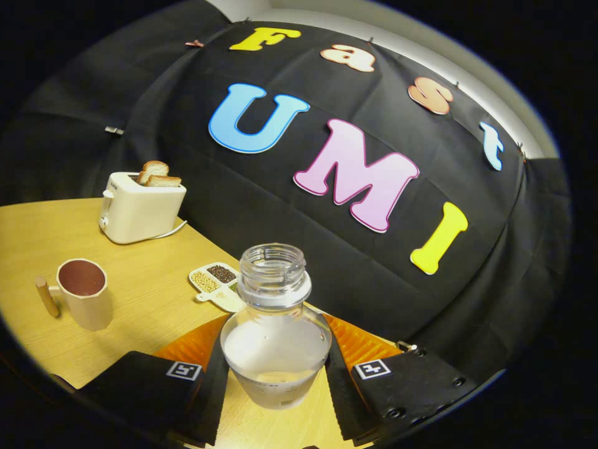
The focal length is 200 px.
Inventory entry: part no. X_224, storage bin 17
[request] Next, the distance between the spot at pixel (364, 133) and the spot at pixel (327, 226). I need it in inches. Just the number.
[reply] 14.8
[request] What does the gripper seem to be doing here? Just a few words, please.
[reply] Gripping a clear bottle
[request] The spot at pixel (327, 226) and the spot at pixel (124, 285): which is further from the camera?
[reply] spot at pixel (327, 226)
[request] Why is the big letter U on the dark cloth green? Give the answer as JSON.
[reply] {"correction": "The big letter U is blue, not green."}
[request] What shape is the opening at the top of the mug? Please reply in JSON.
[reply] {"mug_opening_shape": "round"}
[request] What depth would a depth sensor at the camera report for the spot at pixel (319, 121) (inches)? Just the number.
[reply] 23.2
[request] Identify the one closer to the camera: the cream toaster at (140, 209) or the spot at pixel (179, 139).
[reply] cream toaster at (140, 209)
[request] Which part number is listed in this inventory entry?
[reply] The part number listed is X_224.
